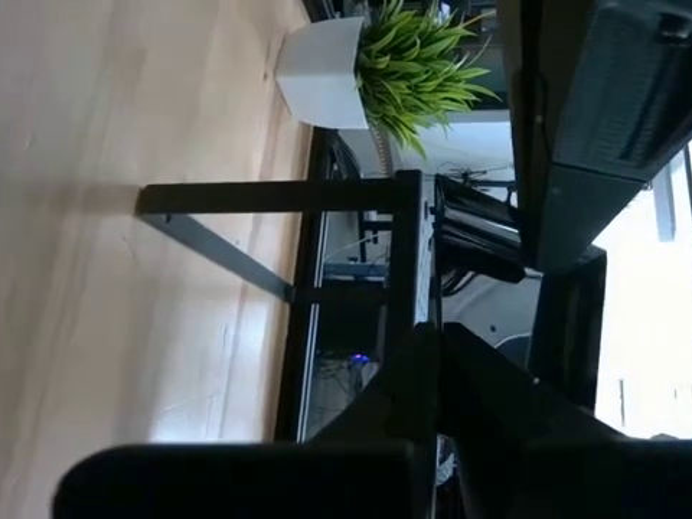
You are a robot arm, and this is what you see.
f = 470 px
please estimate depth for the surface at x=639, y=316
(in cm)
289.1 cm

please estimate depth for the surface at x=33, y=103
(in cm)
18.3 cm

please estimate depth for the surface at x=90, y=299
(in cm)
21.1 cm

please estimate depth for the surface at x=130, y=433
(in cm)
23.6 cm

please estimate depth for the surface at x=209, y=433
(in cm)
30.7 cm

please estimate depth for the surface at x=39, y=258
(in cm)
18.7 cm

